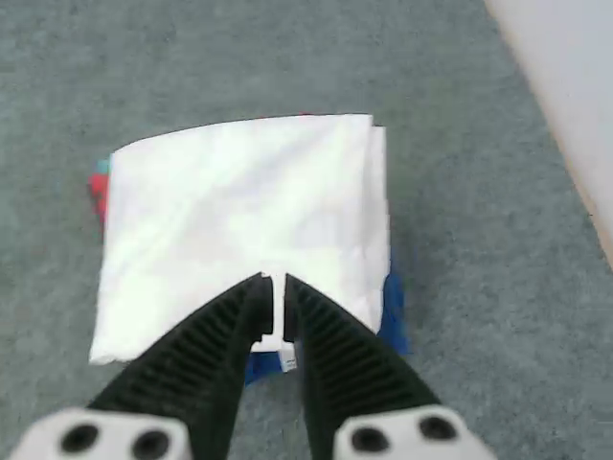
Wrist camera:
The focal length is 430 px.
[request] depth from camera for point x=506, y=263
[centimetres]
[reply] Approx. 37.2 centimetres
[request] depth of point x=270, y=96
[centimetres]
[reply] Approx. 37.2 centimetres
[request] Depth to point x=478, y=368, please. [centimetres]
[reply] Approx. 34.8 centimetres
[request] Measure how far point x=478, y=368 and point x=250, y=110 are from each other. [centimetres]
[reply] Approx. 28.0 centimetres
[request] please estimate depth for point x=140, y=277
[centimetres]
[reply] Approx. 22.5 centimetres
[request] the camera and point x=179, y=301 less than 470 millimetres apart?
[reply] Yes
